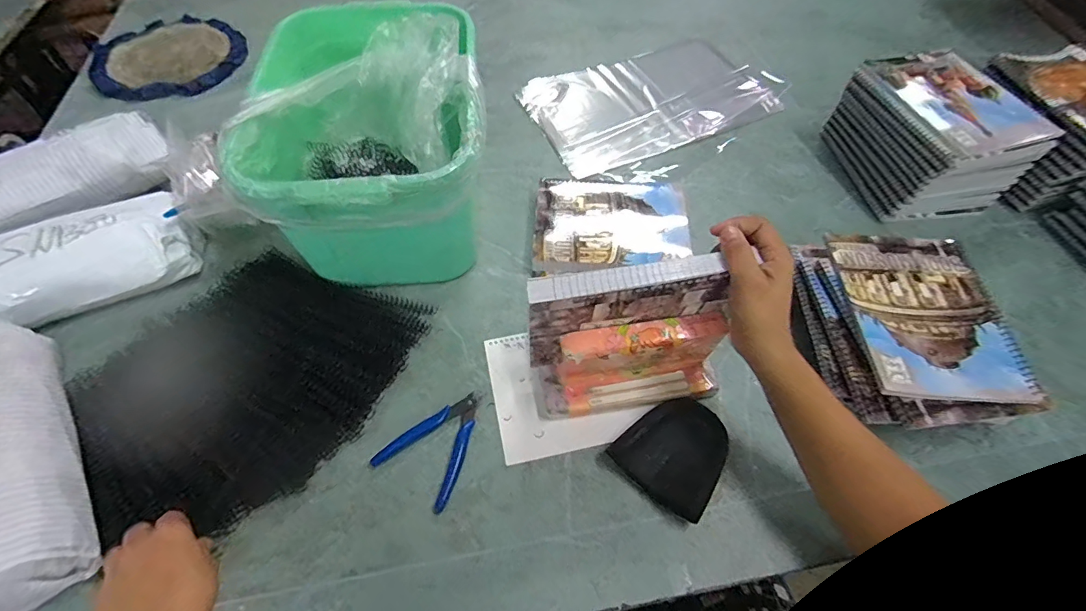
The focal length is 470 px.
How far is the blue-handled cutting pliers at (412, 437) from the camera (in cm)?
48.1
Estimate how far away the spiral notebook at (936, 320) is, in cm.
48.6
